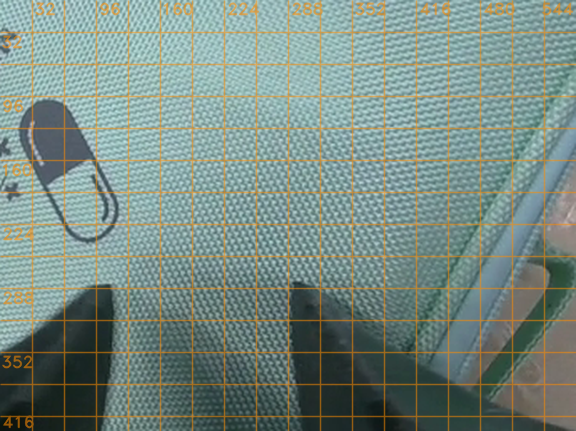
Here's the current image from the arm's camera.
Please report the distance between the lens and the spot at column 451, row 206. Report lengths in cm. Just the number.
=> 14.5
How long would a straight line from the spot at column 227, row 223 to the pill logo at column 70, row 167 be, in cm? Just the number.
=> 4.5
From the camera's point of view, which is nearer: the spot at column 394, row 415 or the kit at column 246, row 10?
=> spot at column 394, row 415
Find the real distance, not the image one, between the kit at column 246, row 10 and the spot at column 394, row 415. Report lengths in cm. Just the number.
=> 10.9
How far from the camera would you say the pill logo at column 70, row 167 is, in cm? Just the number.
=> 16.3
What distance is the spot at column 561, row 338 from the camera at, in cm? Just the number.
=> 22.9
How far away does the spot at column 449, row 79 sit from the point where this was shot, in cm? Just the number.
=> 14.6
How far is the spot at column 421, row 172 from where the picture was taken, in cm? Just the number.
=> 14.6
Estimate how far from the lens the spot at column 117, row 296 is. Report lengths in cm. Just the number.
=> 15.9
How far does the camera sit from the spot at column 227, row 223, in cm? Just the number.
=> 15.3
